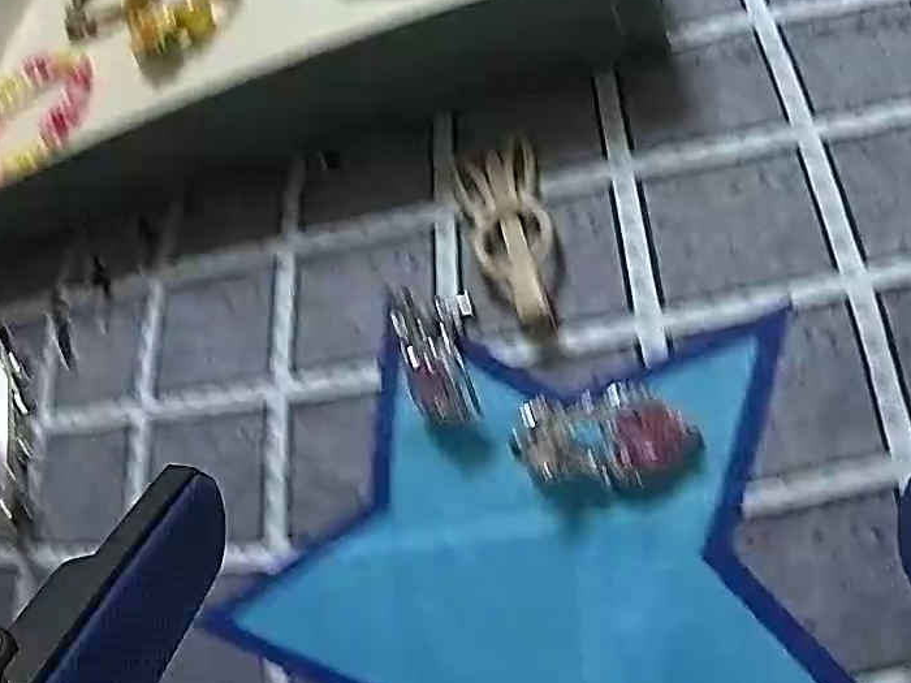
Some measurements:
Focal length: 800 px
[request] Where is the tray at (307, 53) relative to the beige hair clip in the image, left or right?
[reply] left
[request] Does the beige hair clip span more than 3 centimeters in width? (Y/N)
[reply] N
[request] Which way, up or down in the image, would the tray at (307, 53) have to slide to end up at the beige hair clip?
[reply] down
